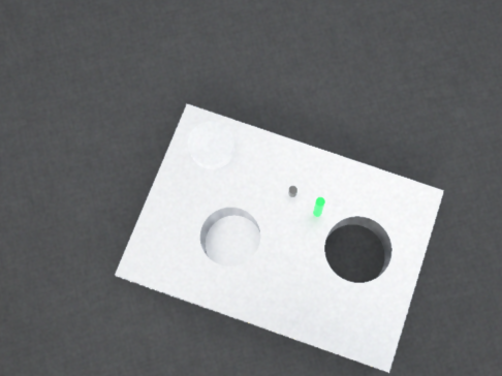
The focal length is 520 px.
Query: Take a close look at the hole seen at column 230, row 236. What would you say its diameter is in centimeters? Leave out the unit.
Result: 5
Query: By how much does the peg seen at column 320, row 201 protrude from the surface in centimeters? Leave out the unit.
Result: 3
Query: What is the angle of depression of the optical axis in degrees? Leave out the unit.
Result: 73
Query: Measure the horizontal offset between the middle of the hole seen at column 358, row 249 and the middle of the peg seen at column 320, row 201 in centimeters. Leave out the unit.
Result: 4
